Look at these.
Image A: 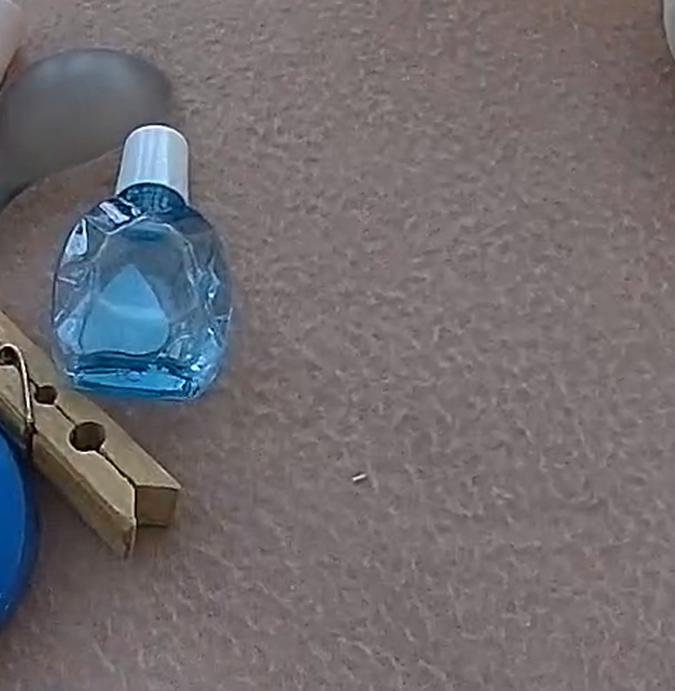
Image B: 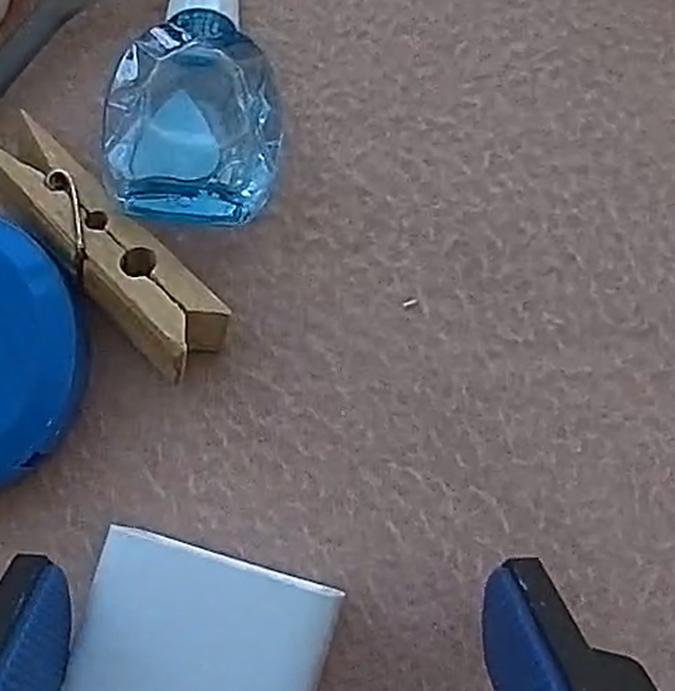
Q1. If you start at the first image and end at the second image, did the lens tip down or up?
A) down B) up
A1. A

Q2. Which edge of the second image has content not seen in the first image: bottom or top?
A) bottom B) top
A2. A

